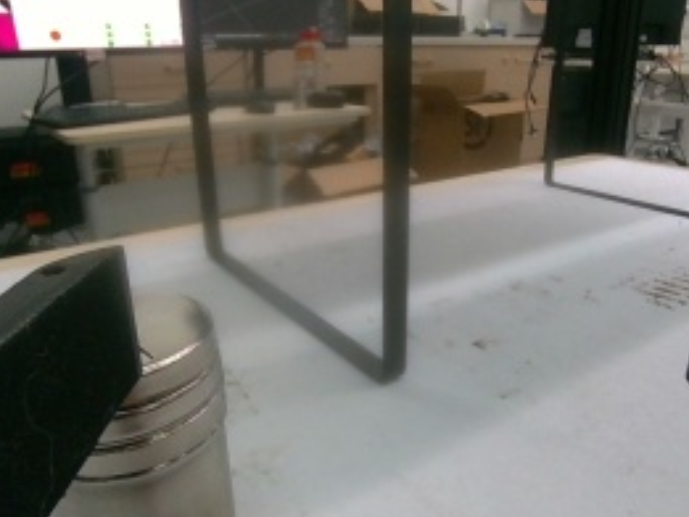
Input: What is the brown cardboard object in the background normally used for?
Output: Storing or shipping things
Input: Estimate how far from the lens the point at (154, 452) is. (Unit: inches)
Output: 4 inches
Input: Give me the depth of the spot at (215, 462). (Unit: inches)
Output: 5 inches
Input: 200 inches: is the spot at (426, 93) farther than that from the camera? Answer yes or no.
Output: no
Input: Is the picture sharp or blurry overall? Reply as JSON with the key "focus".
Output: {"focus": "blurry"}
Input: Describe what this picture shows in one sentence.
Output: A silvery cylindrical object and a black part sit at the left edge in front of a white table with dark frames standing on it, with cardboard boxes, a bottle and screens in a cluttered room behind.
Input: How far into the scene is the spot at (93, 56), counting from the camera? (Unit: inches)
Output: 59 inches
